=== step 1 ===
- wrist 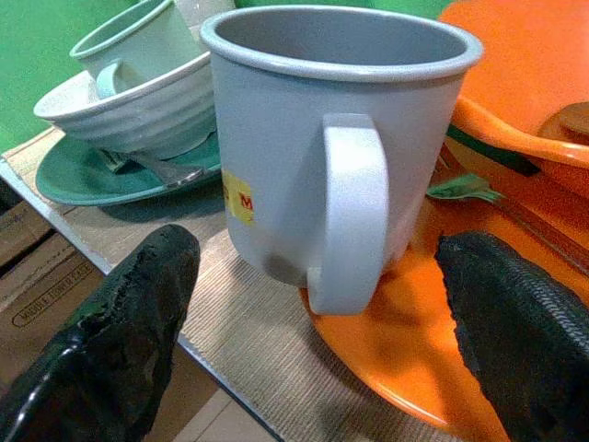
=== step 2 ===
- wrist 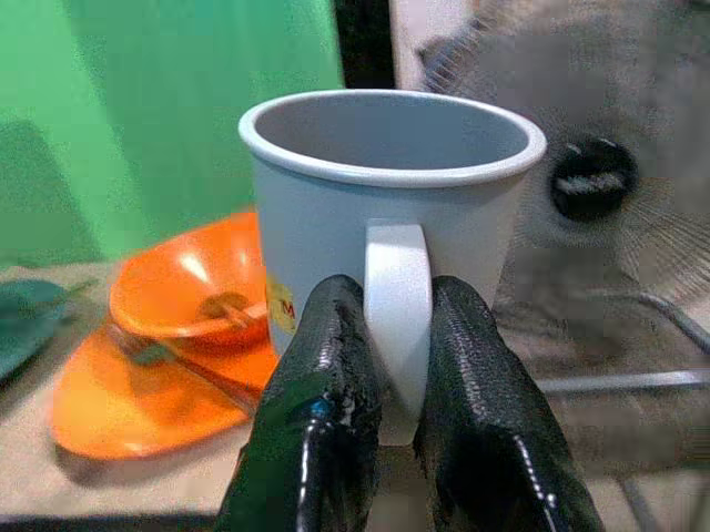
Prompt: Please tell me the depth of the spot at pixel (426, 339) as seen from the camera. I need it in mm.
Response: 75mm.

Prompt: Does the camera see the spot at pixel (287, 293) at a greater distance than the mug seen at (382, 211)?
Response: Yes.

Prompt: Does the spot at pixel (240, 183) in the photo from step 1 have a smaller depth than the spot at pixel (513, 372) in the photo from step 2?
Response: No.

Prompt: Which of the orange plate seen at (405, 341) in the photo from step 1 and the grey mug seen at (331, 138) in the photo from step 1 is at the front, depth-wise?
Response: The grey mug.

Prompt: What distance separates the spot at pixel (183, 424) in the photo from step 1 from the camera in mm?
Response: 787mm.

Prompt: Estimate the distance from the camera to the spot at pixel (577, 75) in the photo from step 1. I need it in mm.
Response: 175mm.

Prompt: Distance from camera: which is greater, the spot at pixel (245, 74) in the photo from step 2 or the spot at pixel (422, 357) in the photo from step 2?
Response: The spot at pixel (245, 74) in the photo from step 2.

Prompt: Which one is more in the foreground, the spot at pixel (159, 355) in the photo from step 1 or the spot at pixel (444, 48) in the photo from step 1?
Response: The spot at pixel (159, 355) in the photo from step 1.

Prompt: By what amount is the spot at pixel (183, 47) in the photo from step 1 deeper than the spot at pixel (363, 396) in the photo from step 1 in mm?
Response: 123mm.

